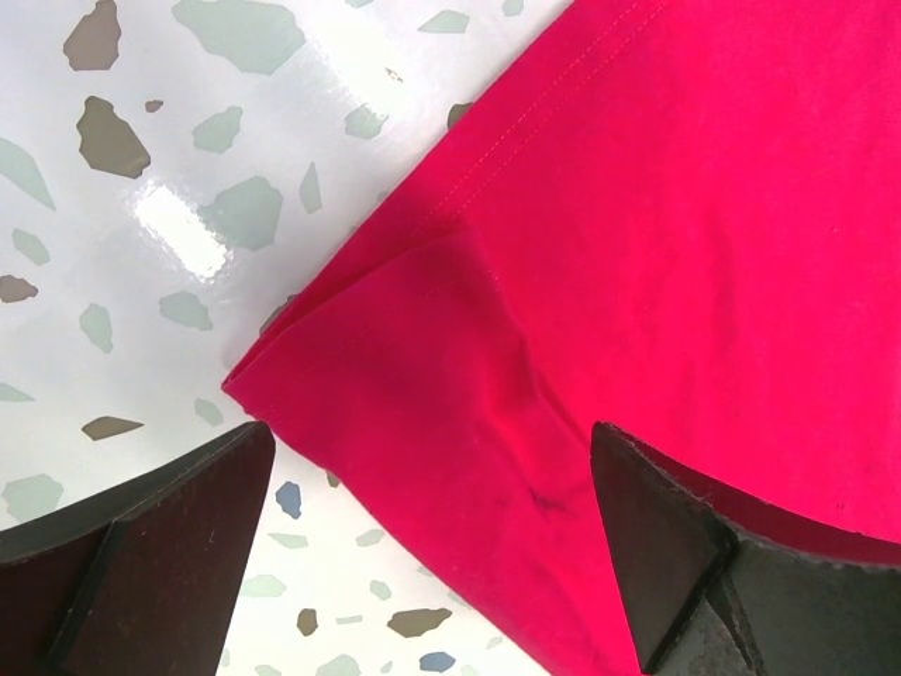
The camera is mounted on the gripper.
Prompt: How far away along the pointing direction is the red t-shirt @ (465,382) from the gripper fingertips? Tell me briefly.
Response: Looking down the gripper's axis, the fingertips are behind the red t-shirt @ (465,382) by 4.2 cm.

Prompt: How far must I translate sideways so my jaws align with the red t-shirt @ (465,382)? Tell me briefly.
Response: Measured left/right from the fingertips, the red t-shirt @ (465,382) sits 1.0 cm right.

